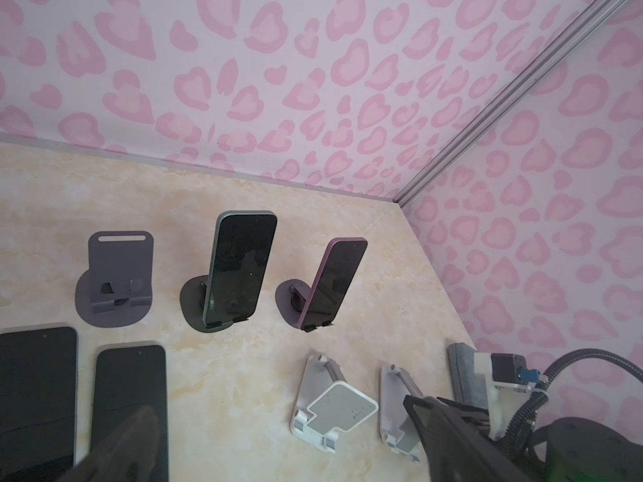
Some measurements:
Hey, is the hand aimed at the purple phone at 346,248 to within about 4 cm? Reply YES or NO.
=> NO
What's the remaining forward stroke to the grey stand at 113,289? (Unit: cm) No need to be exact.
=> 21 cm ahead.
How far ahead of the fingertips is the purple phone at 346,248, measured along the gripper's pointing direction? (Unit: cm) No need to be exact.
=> 28 cm in the pointing direction.
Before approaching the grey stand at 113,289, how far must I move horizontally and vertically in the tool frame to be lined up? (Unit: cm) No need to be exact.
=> The sideways and vertical offset from the gripper's axis to the grey stand at 113,289 is 19 cm left and 8 cm down.
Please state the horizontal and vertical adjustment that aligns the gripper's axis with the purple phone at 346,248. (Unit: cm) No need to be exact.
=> The gripper should go 8 cm right and 7 cm down.
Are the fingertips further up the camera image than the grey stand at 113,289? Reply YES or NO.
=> NO.
